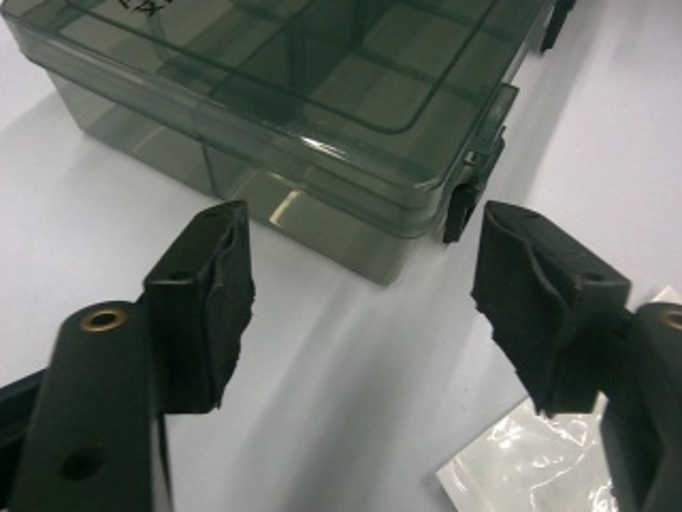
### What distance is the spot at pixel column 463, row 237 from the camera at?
0.153 metres

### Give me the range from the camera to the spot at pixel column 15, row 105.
0.171 metres

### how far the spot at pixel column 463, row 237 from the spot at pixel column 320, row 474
0.085 metres

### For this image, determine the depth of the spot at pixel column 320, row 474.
0.113 metres

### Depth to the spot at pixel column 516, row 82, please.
0.199 metres

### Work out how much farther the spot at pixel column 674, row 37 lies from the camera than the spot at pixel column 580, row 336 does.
0.153 metres

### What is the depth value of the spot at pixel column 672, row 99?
0.200 metres

